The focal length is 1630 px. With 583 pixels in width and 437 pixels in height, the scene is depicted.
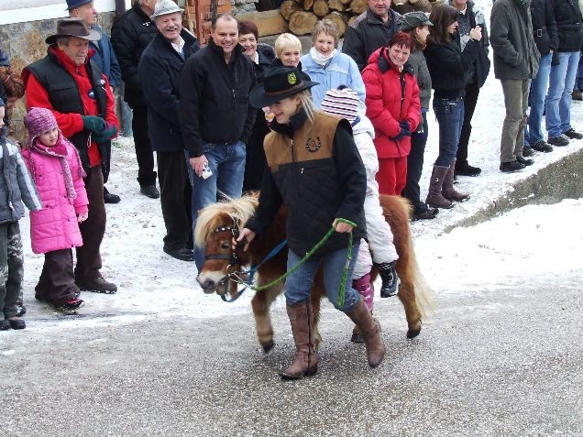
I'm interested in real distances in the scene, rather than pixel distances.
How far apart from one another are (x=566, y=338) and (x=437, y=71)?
22.3 feet

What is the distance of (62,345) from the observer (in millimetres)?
10944

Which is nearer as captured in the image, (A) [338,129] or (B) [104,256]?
(A) [338,129]

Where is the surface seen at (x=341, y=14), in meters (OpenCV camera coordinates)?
(0.78, -3.21, 25.54)

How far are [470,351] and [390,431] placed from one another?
2.24 meters

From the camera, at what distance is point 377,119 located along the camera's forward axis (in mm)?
15610

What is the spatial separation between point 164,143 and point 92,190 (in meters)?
1.40

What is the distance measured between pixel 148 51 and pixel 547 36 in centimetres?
843

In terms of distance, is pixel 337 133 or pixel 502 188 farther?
pixel 502 188

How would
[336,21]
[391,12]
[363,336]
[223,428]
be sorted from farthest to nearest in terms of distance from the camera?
[336,21], [391,12], [363,336], [223,428]

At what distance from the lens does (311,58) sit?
14.6 m

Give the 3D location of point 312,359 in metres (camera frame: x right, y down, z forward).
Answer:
(0.13, 0.88, 10.12)

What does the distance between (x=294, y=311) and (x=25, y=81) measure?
3.87m

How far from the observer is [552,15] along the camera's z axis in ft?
70.9

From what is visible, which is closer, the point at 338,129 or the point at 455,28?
the point at 338,129

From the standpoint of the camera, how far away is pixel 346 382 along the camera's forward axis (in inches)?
392

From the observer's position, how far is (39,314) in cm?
1233

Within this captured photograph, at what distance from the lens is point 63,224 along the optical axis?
1227cm

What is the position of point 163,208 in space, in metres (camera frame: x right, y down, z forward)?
(-1.17, -0.09, 14.83)

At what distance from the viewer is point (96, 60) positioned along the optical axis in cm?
1622

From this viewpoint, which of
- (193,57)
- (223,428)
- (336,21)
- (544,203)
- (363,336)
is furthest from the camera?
(336,21)

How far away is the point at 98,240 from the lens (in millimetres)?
13294

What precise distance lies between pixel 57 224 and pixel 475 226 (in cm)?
629
